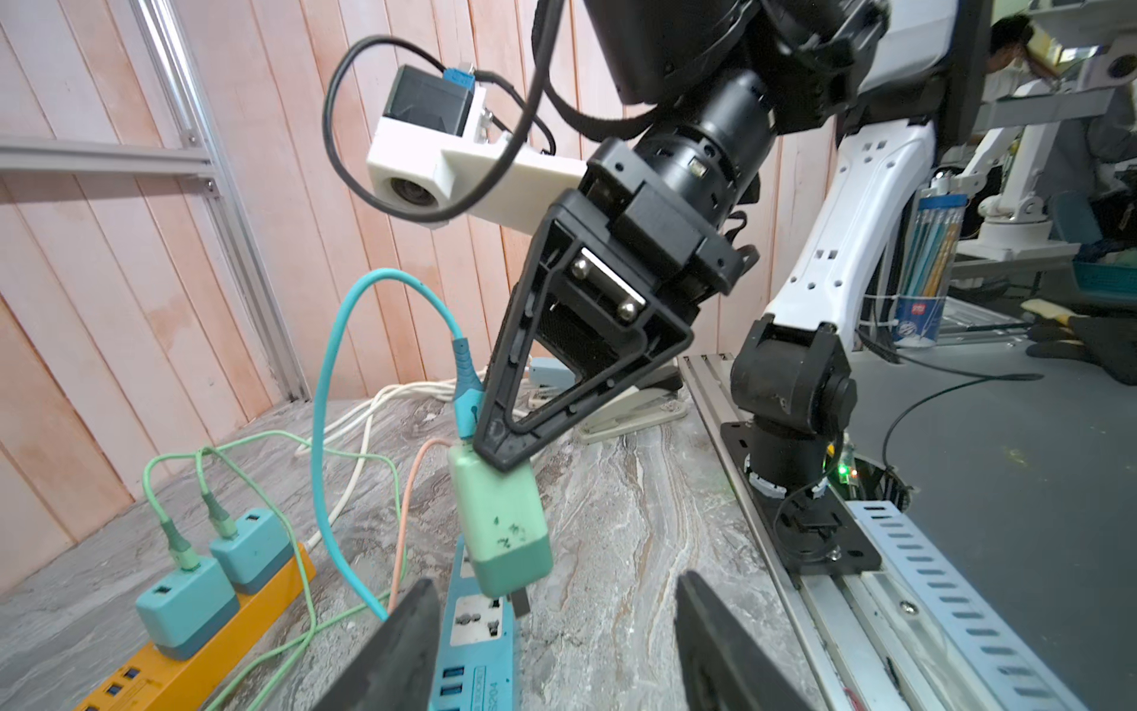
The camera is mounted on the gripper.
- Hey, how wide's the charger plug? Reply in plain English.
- I'd put it at 2.9 cm.
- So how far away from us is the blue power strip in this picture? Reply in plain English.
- The blue power strip sits about 24.8 cm away.
